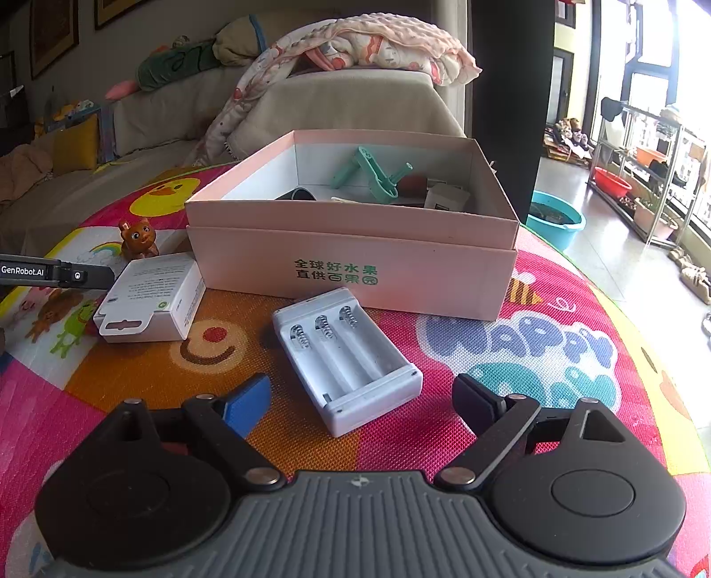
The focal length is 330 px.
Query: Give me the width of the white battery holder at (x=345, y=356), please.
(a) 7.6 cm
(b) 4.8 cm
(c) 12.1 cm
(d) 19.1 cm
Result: b
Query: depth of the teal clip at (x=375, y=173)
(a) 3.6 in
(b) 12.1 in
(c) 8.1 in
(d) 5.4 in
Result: b
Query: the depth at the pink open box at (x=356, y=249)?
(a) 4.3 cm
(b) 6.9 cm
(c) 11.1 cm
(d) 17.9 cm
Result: d
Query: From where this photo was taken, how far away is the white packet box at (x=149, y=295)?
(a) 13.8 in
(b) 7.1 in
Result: b
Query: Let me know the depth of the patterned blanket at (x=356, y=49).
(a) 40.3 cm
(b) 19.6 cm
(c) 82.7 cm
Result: a
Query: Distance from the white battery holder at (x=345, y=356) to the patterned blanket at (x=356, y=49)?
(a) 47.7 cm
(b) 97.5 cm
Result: a
